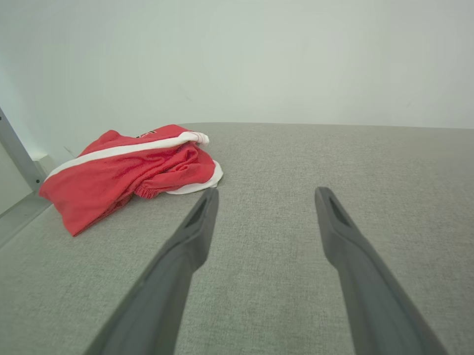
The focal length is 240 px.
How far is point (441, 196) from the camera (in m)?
0.254
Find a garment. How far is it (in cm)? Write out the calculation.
Pixel: (153, 164)
Opposite edges: (47, 199), (208, 142)
Size in pixels = √((208 - 47)² + (199 - 142)²) = 171 px
Actual size ≈ 19.3 cm
Distance from the camera = focal length · actual size / size in pixels = 240 · 19.3 / 171 = 27.1 cm
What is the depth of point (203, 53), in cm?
57.2
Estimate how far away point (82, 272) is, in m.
0.207
